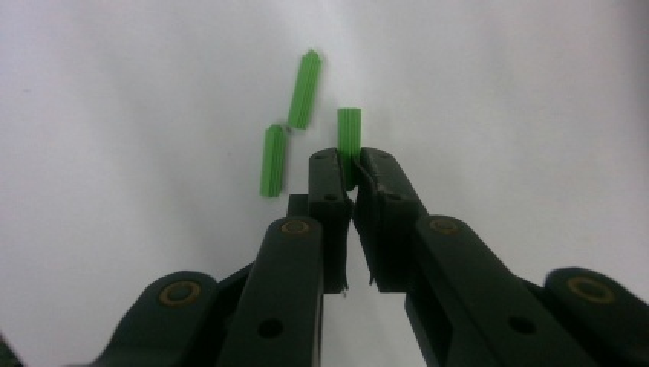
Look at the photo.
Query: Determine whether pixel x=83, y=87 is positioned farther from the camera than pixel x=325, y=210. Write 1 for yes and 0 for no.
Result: 1
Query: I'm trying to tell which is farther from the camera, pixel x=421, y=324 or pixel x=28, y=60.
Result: pixel x=28, y=60
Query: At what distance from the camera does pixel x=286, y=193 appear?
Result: 124 millimetres
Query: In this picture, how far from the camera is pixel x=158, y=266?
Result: 132 millimetres
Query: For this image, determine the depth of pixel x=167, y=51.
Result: 114 millimetres
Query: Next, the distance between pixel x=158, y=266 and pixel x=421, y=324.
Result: 105 millimetres
